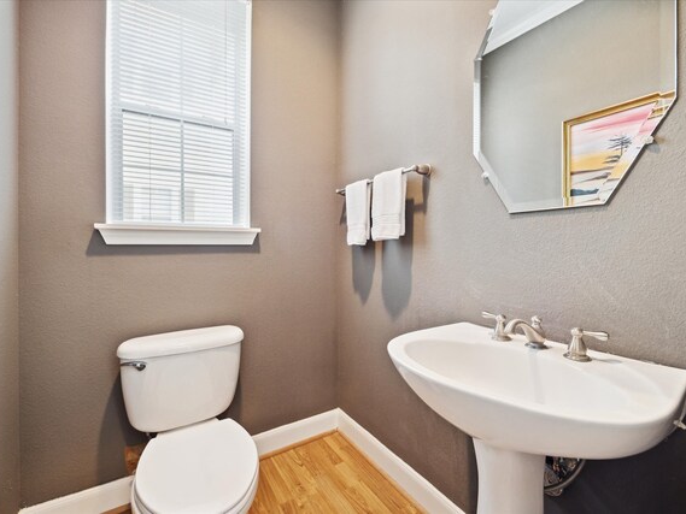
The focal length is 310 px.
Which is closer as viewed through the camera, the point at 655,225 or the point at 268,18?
the point at 655,225

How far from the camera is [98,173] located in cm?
131

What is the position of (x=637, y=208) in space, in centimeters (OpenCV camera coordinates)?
(71, -12, 74)

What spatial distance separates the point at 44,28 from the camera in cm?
122

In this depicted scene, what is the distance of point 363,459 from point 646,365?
136cm

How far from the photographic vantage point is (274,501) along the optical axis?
1.36 m

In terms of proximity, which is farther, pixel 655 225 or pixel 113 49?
pixel 113 49

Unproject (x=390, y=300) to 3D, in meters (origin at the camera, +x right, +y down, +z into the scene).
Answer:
(0.23, 0.21, 1.49)

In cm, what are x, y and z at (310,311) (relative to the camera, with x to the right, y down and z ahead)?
(-19, 31, 181)

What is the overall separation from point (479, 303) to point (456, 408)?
0.54 m

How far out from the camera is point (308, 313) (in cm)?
180

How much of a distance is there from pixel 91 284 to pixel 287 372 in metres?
1.00

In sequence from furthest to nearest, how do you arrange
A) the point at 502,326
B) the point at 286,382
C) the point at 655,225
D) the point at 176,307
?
the point at 286,382 > the point at 176,307 > the point at 502,326 > the point at 655,225

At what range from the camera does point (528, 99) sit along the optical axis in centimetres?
97

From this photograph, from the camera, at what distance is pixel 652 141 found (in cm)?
71

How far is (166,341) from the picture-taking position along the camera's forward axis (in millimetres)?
1314

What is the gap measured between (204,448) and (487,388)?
100 centimetres

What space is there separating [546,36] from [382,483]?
6.07 ft

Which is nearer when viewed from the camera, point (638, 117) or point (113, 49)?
point (638, 117)

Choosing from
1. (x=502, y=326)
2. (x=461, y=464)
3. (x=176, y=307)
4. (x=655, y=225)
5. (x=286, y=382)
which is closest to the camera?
(x=655, y=225)

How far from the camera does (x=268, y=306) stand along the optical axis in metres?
1.68

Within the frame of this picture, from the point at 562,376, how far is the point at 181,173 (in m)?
1.64

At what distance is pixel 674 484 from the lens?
692mm
